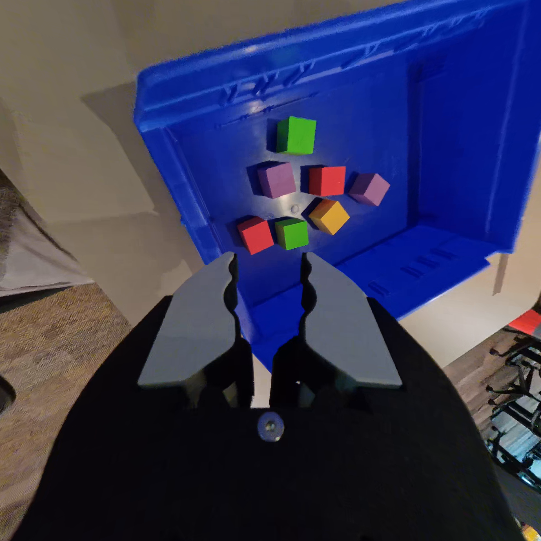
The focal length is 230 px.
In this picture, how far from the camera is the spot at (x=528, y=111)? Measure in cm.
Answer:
about 18.7 centimetres
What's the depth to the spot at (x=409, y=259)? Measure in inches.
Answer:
about 10.6 inches
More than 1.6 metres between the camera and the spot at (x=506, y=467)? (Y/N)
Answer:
Y
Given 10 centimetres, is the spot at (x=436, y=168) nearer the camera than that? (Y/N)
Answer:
N
